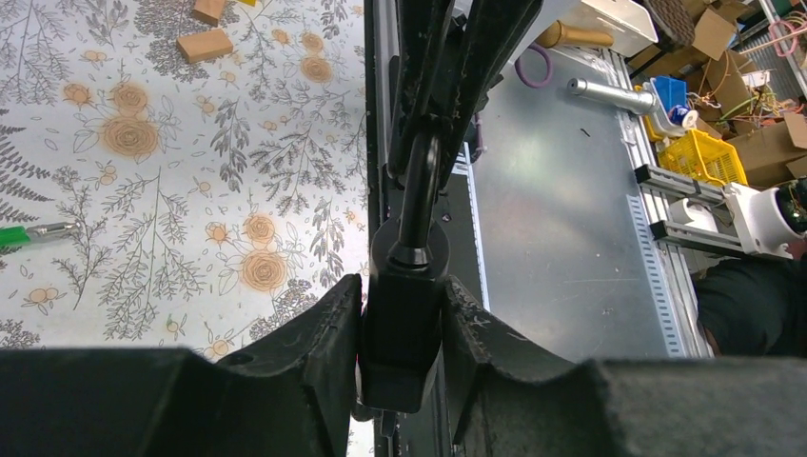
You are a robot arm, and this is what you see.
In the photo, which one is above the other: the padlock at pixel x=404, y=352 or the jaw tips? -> The jaw tips
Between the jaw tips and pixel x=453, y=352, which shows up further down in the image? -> Pixel x=453, y=352
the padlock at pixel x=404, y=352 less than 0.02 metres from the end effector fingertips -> No
